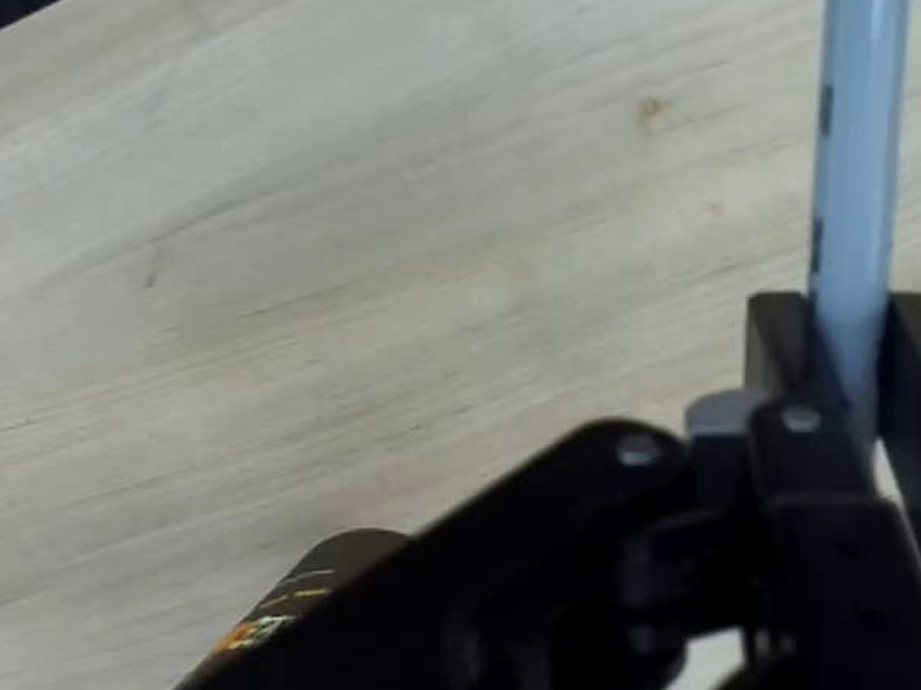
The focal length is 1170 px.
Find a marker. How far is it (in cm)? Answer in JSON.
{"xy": [862, 141], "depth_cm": 15.7}
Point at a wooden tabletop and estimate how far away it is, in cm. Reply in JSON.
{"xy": [406, 158], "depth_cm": 31.3}
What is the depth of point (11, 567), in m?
0.362
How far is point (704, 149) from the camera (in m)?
0.305
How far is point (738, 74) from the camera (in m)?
0.298
